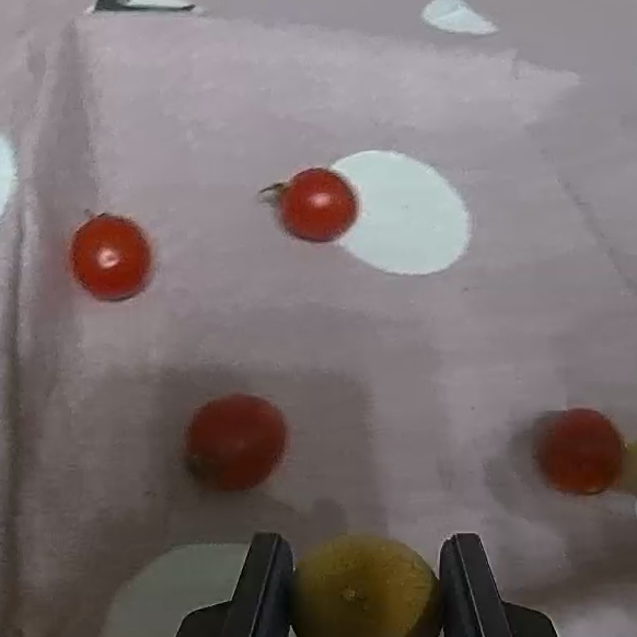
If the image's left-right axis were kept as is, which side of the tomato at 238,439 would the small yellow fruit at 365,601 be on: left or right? Right.
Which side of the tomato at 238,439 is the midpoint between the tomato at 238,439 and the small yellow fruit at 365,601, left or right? Right.
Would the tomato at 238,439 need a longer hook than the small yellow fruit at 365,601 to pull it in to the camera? Yes.
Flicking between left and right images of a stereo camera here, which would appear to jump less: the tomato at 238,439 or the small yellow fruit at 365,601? The tomato.
